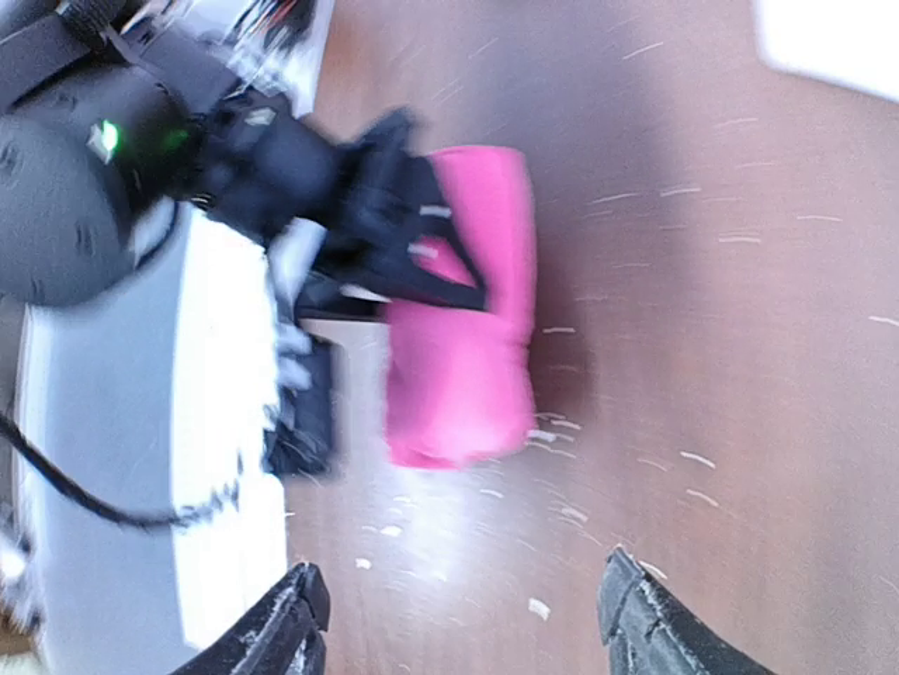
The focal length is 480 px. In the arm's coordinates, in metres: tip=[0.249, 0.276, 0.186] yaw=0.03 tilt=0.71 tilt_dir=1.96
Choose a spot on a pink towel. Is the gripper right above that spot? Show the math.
Pink towel: pixel (460, 400)
Where the gripper would land: (556, 501)
Offset right in the image ≈ -0.032 m
Offset up in the image ≈ 0.053 m
Image right, in the arm's axes = (cos(yaw), sin(yaw)) = (cos(0.03), sin(0.03)) = (1.000, 0.030)
Image up, in the arm's axes = (-sin(yaw), cos(yaw)) = (-0.030, 1.000)
Move = offset right × image right + offset up × image up = -0.032 × (1.000, 0.030) + 0.053 × (-0.030, 1.000) = (-0.034, 0.052) m
Target = tip + move = (0.249, 0.276) + (-0.034, 0.052) = (0.215, 0.328) m
Distance to move = √((-0.034)² + 0.052²) = 0.062 m
Lined up (within 0.02 m)? 0.062 ≥ 0.02, so no
